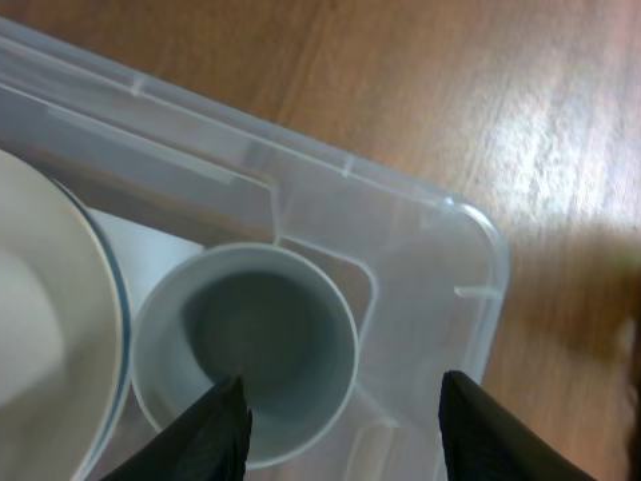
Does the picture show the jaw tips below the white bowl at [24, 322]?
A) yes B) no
A

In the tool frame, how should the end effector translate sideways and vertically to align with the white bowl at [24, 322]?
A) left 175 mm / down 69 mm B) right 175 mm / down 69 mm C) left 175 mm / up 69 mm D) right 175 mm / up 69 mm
A

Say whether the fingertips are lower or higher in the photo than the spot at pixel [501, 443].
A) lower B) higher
B

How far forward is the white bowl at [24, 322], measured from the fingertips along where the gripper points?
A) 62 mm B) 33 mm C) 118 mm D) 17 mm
C

